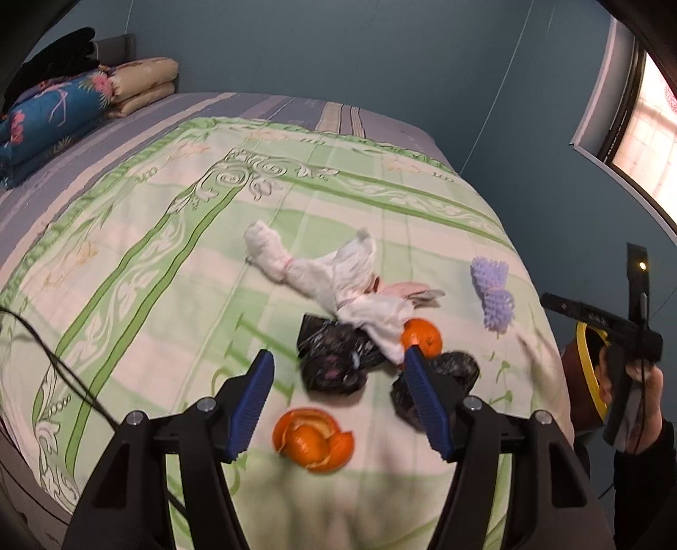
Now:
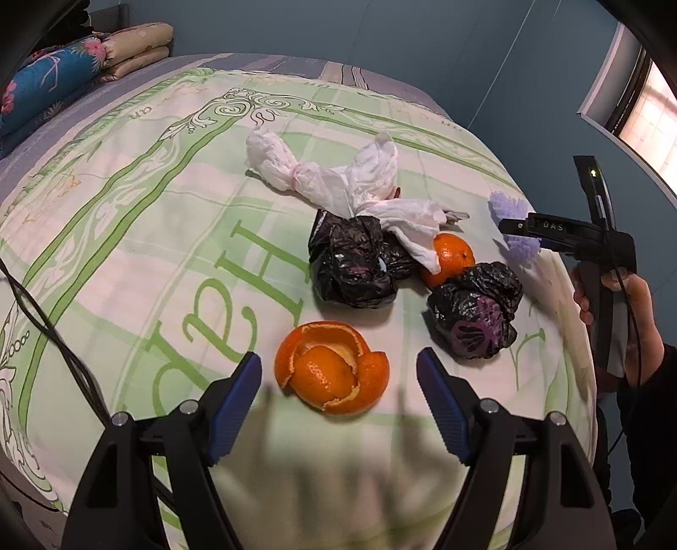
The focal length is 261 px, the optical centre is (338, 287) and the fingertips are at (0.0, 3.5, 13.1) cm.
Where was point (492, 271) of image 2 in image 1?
[447, 363]
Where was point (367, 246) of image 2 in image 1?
[341, 350]
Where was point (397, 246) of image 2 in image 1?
[369, 341]
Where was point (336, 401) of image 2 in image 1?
[314, 464]
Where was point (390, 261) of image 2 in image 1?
[363, 354]
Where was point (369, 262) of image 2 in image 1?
[342, 363]
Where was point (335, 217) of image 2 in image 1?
[318, 320]
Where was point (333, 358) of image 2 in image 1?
[314, 434]
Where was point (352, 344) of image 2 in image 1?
[328, 425]
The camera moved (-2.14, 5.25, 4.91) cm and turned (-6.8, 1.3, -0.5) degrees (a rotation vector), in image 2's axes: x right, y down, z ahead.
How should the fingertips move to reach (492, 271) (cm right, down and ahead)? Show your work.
Same point in image 1: (447, 363)
Lens distortion: too large to triangulate
Depth ≈ 16.3 cm
Right of the camera ≈ 11.1 cm
Down from the camera ≈ -1.1 cm
From the fingertips = (right, down, depth) - fingertips = (11.1, -1.1, 16.3) - (0.0, 3.5, 13.1) = (11.1, -4.6, 3.2) cm
Between the fingers? no
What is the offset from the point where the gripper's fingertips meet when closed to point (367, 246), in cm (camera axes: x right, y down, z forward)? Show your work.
Same point in image 1: (341, 350)
Lens distortion: small
With the camera's turn undone = (341, 350) rotated by (6.8, -1.3, 0.5) degrees = (335, 318)
Disparity in y = 318 - 246 = 72 px
Pixels from centre = 318 - 287 = 31 px
Depth = (focal length * move down - pixels from centre * move ahead) / disparity = (261 * 5.25 - 31 * 4.91) / 72 = (1370.25 - 152.21) / 72 = 1218.04 / 72 = 16.9 cm
Right of the camera = (x - centre x) * depth / focal length = (367 - 338) * 16.9 / 261 = 1.9 cm
Down from the camera = (y - centre y) * depth / focal length = (246 - 287) * 16.9 / 261 = -2.7 cm
From the fingertips = (right, down, depth) - fingertips = (1.9, -2.7, 16.9) - (0.0, 3.5, 13.1) = (1.9, -6.2, 3.8) cm
Between the fingers? no
